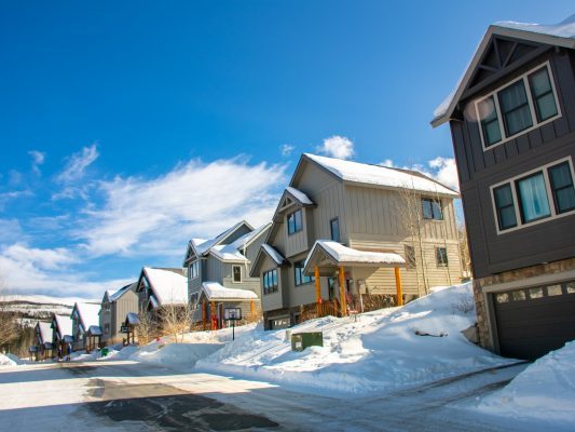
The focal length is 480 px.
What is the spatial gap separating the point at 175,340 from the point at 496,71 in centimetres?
2786

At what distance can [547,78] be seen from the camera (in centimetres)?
1353

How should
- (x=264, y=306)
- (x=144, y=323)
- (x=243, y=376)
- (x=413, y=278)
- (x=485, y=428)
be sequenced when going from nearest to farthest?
(x=485, y=428), (x=243, y=376), (x=413, y=278), (x=264, y=306), (x=144, y=323)

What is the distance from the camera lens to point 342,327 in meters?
18.9

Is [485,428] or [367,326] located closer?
[485,428]

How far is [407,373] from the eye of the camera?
12810mm

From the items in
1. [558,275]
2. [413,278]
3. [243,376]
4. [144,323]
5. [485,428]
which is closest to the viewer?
[485,428]

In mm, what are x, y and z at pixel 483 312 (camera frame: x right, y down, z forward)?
(6145, 3022, 15106)

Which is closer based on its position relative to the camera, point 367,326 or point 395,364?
point 395,364

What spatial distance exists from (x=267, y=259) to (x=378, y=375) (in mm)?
20151

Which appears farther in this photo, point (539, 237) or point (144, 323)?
point (144, 323)

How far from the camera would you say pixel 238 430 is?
7766mm

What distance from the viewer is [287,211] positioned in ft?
99.6

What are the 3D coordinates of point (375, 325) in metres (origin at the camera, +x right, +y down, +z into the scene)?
(3.27, 4.05, 17.87)

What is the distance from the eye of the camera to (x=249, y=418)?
8793 millimetres

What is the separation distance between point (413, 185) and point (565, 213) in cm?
1533

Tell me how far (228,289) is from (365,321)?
24379 mm

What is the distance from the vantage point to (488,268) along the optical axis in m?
15.0

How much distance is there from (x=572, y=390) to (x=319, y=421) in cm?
417

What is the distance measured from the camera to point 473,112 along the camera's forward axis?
1590cm

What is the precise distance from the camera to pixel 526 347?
13759 mm

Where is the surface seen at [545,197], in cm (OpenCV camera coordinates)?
(717, -52, 1341)

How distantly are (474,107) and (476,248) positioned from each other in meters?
4.64
